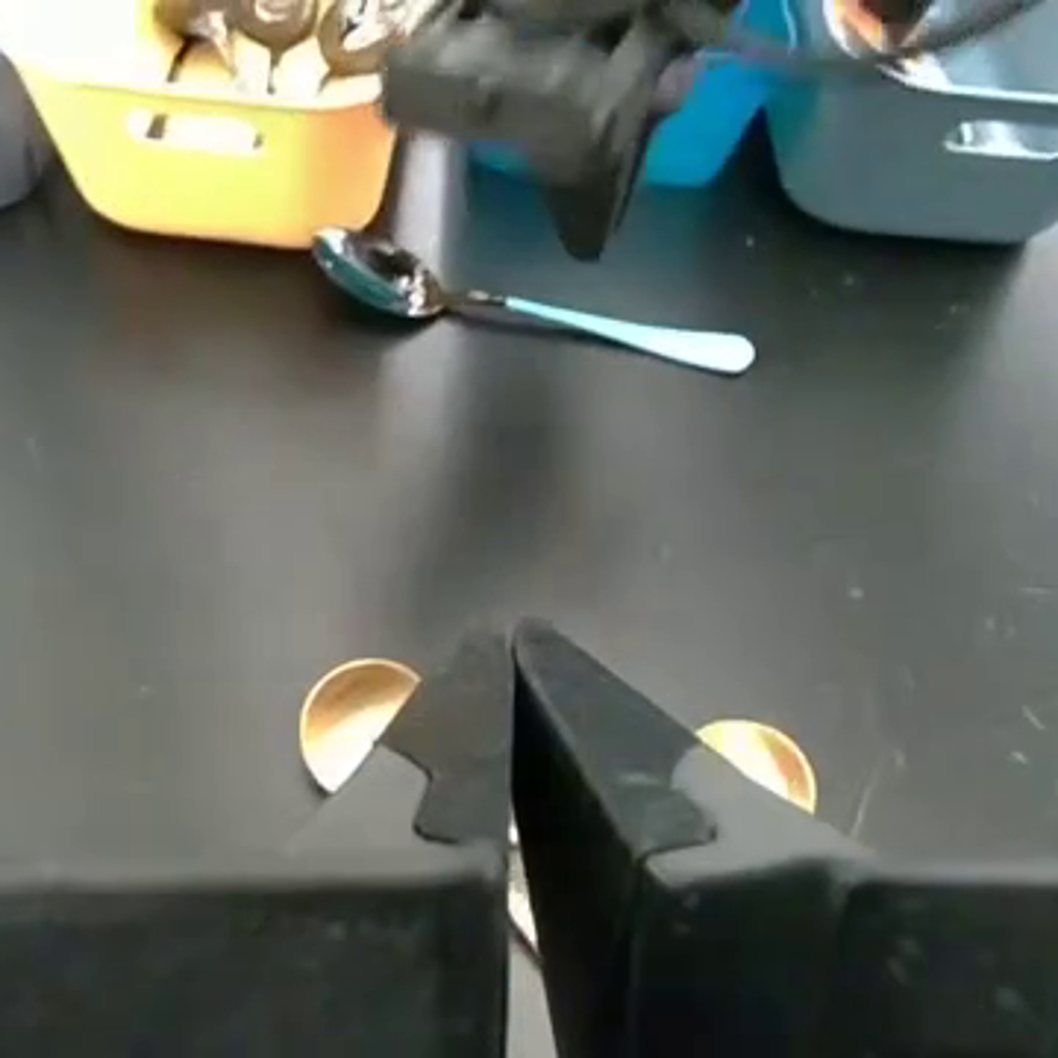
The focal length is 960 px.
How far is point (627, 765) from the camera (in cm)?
7.2
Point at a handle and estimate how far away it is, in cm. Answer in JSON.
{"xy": [715, 351], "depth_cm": 36.8}
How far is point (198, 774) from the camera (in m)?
0.275
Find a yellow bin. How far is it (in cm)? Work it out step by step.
Location: (207, 160)
Edges: (31, 94), (388, 166)
Apparent span = sqrt((388 - 31)^2 + (166 - 94)^2) = 364 px
Real span: about 12.5 cm
Distance = focal length * real span / apparent span = 960 * 12.5 / 364 = 33.0 cm
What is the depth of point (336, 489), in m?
0.328
